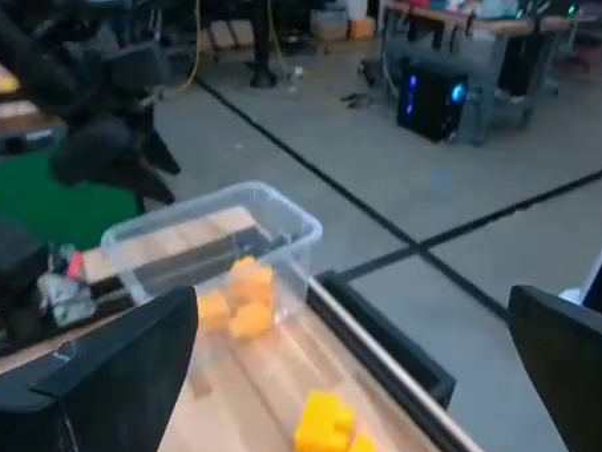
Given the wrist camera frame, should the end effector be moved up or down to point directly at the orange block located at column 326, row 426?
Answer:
down
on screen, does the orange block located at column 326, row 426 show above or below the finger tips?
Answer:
below
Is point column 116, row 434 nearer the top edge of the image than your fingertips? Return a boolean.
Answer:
false
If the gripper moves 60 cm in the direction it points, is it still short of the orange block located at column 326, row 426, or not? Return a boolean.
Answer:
false
